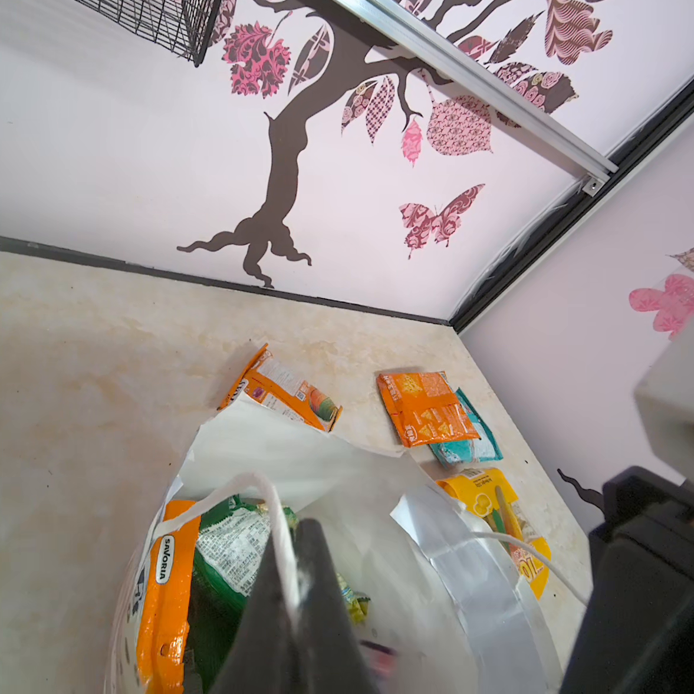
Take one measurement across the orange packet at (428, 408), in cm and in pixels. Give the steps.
Physical span: about 12.2 cm
Opposite edges: (424, 373), (432, 443)
Span in the image = sqrt((432 - 424)^2 + (443 - 373)^2) = 70 px
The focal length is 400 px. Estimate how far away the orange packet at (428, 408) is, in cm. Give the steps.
Distance from the camera = focal length * physical span / span in the image = 400 * 12.2 / 70 = 69.7 cm
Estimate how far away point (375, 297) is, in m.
0.894
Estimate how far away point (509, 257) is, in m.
0.929
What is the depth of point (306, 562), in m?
0.078
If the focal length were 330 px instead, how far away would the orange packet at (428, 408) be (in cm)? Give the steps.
Distance from the camera = focal length * physical span / span in the image = 330 * 12.2 / 70 = 57.5 cm
